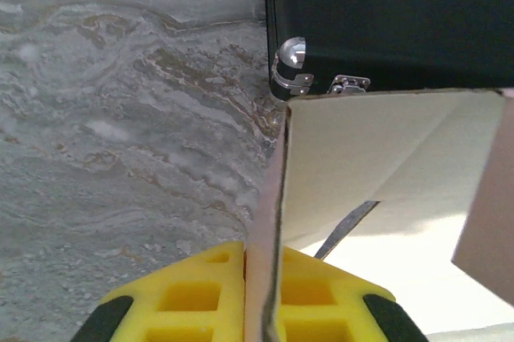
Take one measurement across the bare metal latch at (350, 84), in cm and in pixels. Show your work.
Actual size ≈ 2.7 cm
Opposite edges: (331, 84), (369, 84)
Size in the image = 369 - 331 = 38 px
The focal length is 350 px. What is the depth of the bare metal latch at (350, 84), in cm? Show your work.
Distance = focal length × actual size / size in the image = 350 × 2.7 / 38 = 24.9 cm
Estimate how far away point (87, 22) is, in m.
0.322
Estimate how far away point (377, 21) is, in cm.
26.5
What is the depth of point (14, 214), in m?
0.209
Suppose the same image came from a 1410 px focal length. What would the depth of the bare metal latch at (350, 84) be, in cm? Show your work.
Distance = focal length × actual size / size in the image = 1410 × 2.7 / 38 = 100.2 cm
